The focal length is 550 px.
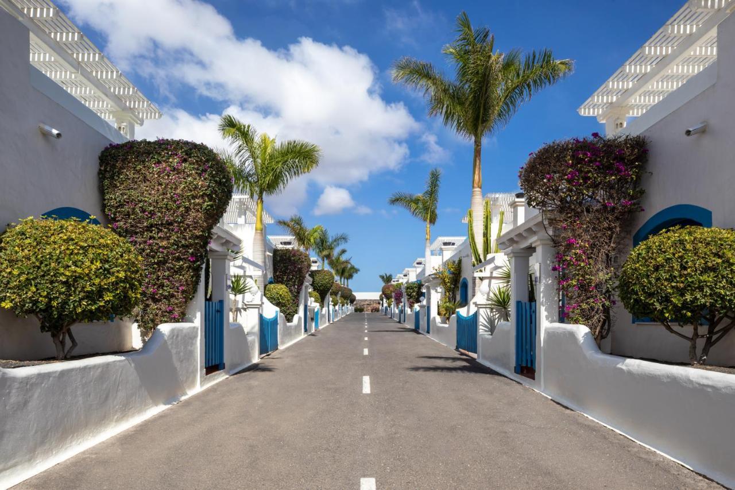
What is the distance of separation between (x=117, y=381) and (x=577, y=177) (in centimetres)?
861

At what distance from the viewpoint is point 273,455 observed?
5961mm

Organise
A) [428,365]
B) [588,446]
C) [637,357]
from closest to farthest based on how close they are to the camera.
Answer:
[588,446], [637,357], [428,365]

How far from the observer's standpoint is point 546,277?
36.3 ft

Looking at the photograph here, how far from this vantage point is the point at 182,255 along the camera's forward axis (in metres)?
10.5

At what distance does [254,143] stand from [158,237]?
35.4 feet

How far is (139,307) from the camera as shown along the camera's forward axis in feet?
33.7

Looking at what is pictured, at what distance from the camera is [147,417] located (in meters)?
8.06

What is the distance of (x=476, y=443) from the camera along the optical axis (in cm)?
648

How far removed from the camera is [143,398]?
808 cm

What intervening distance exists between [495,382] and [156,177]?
26.3ft

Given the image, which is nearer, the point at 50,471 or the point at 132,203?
the point at 50,471

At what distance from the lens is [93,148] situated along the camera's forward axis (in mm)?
10148

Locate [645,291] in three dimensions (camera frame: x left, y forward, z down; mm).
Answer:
(-3677, 7219, 616)

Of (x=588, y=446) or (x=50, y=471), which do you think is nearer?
(x=50, y=471)

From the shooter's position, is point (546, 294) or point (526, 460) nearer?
point (526, 460)

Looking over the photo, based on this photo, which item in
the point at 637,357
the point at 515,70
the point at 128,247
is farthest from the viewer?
the point at 515,70

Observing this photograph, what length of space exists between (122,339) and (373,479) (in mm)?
7877

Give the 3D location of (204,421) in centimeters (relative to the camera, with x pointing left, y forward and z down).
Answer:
(231, 775, 251)

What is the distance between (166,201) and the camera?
10.4 m

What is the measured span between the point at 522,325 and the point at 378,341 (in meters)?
11.8

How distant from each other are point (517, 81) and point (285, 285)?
15619 millimetres

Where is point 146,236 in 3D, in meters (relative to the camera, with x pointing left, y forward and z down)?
(4.18, 10.33, -0.16)
